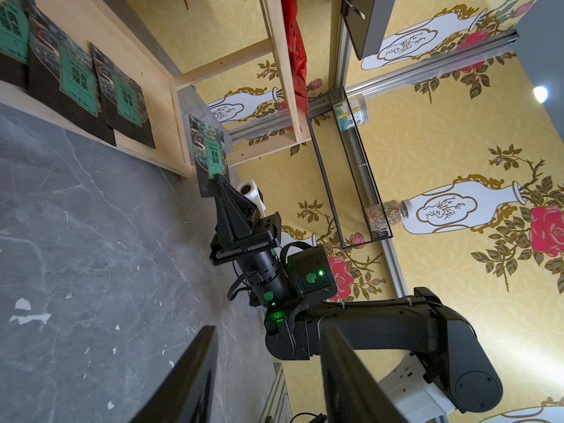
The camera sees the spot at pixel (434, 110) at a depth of 80.1 centimeters.
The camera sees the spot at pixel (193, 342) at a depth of 8.2 centimeters.
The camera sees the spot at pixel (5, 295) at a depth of 14.0 centimeters.
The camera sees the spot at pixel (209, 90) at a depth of 63.8 centimeters.
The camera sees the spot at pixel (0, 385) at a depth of 13.0 centimeters.
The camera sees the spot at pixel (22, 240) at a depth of 15.5 centimeters.
